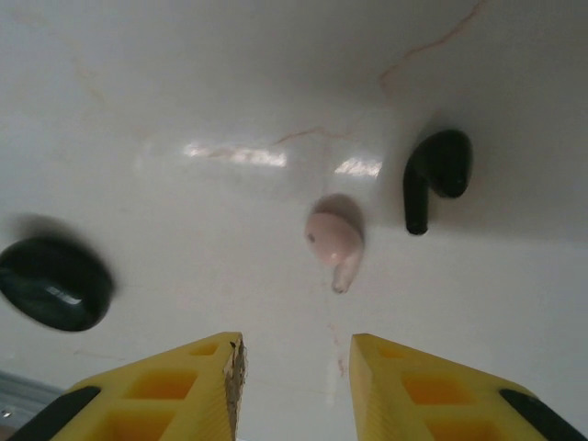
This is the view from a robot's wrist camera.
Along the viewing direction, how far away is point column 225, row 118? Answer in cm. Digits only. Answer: 10.0
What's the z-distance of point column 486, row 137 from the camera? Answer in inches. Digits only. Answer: 3.4
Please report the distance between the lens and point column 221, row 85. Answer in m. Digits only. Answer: 0.095
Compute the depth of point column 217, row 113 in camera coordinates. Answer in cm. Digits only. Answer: 10.0
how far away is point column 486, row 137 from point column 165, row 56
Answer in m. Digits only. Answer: 0.083
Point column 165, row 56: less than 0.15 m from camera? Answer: yes
